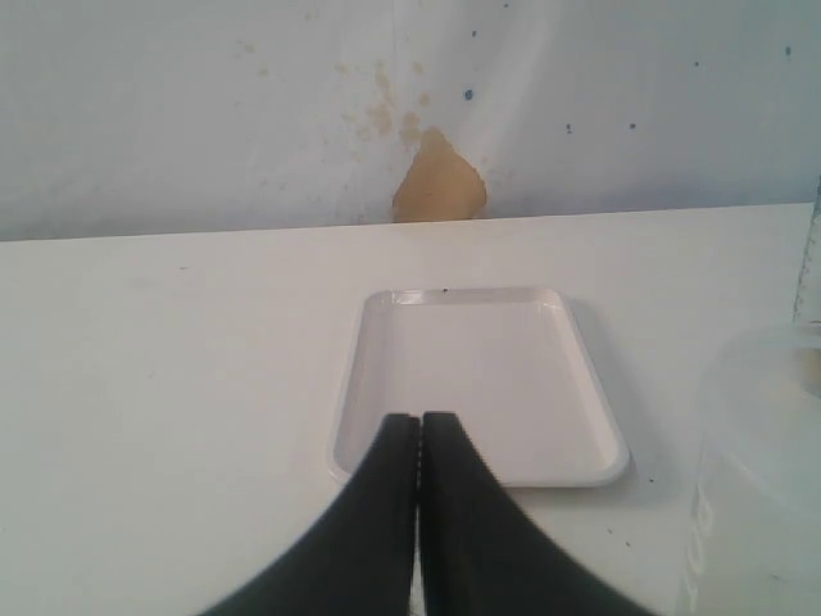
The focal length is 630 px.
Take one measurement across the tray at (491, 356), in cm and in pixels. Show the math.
True size ~ 17.3 cm
Edges: (343, 387), (600, 387)
Apparent size = 600 - 343 = 257 px
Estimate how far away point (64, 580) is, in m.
0.326
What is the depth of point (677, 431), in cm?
39.6
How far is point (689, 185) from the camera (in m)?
0.731
